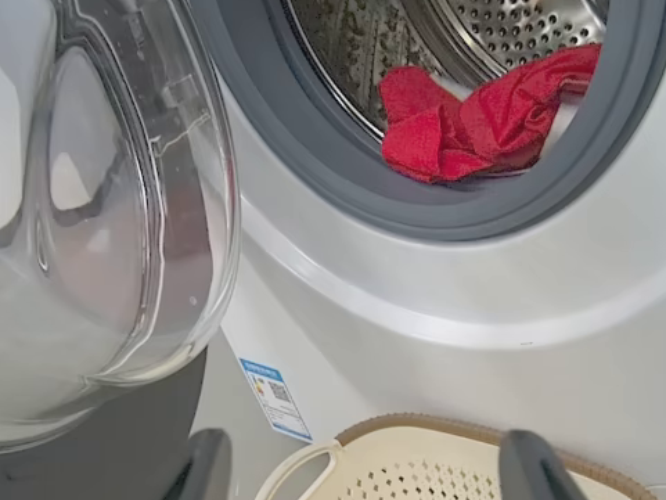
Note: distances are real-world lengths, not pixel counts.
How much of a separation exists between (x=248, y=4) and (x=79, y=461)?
344 millimetres

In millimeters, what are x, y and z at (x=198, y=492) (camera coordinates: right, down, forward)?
(-19, 33, 88)

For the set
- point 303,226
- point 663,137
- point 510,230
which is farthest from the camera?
point 303,226

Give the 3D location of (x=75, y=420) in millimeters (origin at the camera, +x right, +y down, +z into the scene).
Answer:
(-135, 88, 345)

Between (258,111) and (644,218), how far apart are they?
28.9cm

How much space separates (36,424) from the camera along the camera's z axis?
31.8 cm

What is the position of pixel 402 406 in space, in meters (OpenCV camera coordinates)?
(0.060, 0.137, 0.583)

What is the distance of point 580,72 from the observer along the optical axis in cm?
45.0

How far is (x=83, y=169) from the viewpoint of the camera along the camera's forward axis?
31.8 centimetres

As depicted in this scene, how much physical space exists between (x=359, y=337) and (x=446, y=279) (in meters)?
0.109

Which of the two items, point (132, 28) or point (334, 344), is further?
point (334, 344)

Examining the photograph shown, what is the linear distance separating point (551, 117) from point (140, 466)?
347 millimetres

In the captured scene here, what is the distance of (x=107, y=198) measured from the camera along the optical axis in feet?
1.083

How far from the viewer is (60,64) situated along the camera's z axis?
0.312 metres

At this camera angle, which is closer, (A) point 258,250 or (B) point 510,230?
(B) point 510,230

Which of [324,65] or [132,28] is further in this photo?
[324,65]

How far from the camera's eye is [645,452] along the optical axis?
0.431 metres

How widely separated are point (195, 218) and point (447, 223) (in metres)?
0.173

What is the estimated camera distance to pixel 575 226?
0.407 meters

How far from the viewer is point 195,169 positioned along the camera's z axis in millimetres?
386

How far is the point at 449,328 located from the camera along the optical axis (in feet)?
1.654

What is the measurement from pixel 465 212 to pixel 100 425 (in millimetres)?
261

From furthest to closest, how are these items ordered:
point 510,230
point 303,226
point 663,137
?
1. point 303,226
2. point 510,230
3. point 663,137
